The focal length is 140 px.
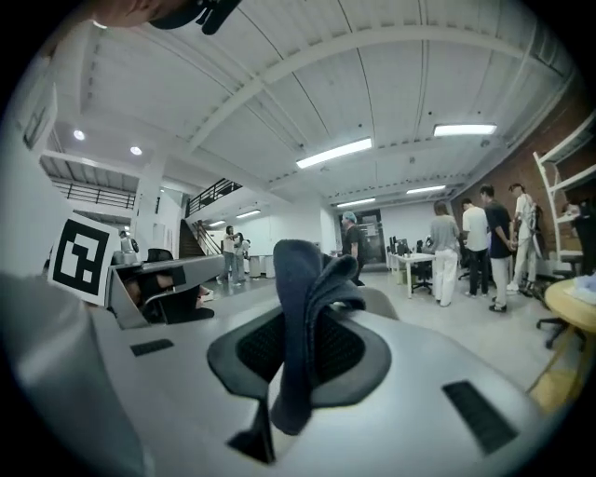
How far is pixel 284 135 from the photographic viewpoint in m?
1.948

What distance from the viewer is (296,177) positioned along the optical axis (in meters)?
3.035

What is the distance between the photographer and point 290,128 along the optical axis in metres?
1.799

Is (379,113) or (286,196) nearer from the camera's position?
(379,113)

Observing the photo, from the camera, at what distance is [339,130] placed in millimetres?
1866

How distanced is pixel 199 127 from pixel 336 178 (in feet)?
10.186

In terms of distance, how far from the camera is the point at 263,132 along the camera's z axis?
1.841m

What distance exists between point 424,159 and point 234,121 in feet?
12.631

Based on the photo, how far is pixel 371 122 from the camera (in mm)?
1642

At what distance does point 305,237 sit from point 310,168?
2.018m

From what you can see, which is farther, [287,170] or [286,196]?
[286,196]

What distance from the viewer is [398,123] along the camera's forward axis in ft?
5.129

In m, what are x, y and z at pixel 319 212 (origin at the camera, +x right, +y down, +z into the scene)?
(0.521, -0.629, 4.064)

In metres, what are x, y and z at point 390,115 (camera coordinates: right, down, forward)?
(1.286, -1.721, 1.459)

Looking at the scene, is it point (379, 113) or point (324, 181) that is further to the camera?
point (324, 181)

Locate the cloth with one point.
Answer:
[305, 307]

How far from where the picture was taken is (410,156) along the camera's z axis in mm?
2334

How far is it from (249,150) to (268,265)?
326.9 centimetres
